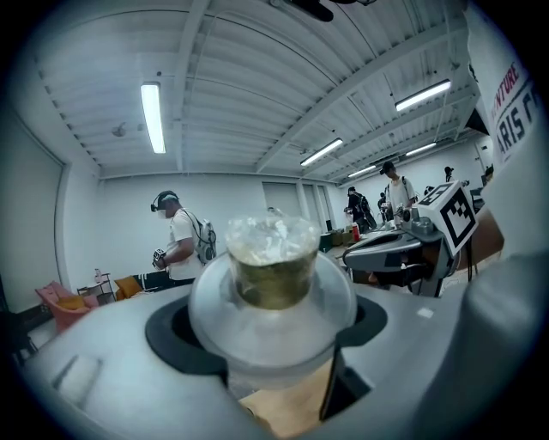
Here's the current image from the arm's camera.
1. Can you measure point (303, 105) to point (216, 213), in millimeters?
2867 mm
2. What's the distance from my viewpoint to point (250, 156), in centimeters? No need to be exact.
306 cm
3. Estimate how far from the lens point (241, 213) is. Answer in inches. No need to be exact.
132 in
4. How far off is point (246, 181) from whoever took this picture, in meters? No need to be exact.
3.62 m
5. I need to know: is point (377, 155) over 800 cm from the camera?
no
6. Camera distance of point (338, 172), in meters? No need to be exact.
5.10 m
